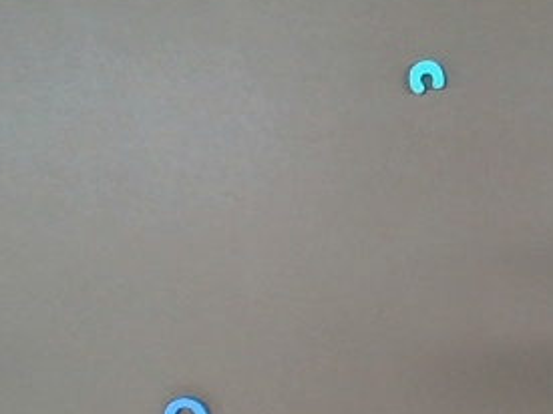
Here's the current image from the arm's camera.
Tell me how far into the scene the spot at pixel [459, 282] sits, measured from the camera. 56.8 cm
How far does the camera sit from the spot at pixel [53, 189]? 60.6 cm
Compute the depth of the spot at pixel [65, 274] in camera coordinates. 60.8 cm
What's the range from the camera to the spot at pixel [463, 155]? 56.4 cm
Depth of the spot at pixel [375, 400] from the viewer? 58.0 cm
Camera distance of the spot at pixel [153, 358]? 60.2 cm
